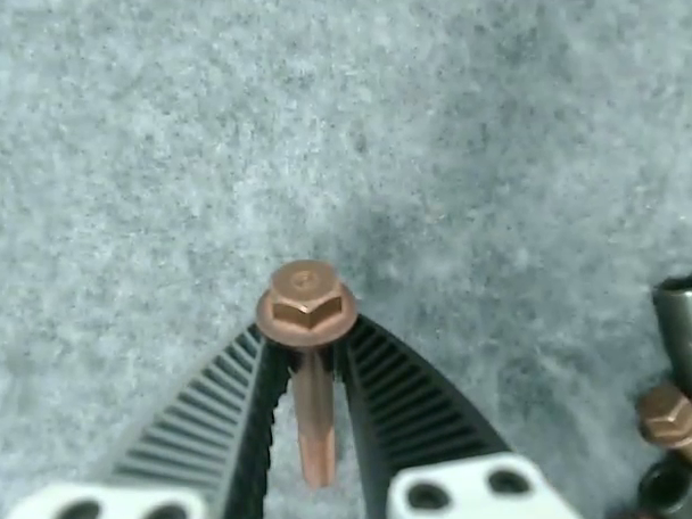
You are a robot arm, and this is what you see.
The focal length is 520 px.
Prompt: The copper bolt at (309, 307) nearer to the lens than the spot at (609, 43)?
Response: Yes

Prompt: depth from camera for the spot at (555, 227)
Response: Around 156 mm

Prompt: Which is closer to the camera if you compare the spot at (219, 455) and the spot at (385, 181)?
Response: The spot at (219, 455)

